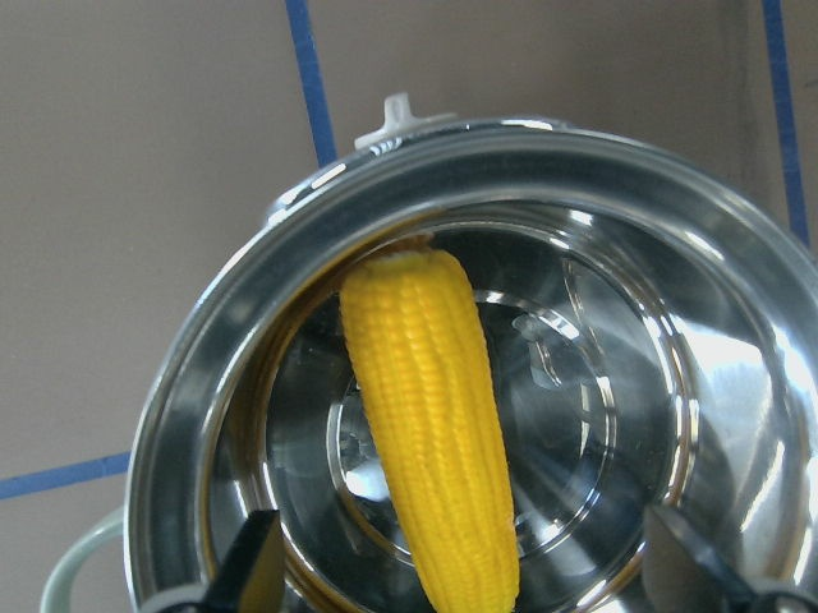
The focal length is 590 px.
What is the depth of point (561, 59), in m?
0.304
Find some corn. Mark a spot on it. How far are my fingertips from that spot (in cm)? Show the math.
Where the fingertips would meet: at (458, 520), depth: about 16.0 cm
Corn: at (416, 344), depth: about 21.0 cm
Ahead = object depth - fingertip depth = 21.0 - 16.0 = 5.0 cm
Right of the fingertips: about -1.1 cm
Down from the fingertips: about -4.5 cm
Total distance = sqrt(ahead^2 + right^2 + down^2) = sqrt(5.0^2 + (-1.1)^2 + (-4.5)^2) = 6.8 cm
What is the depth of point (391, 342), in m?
0.211
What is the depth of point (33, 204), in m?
0.289
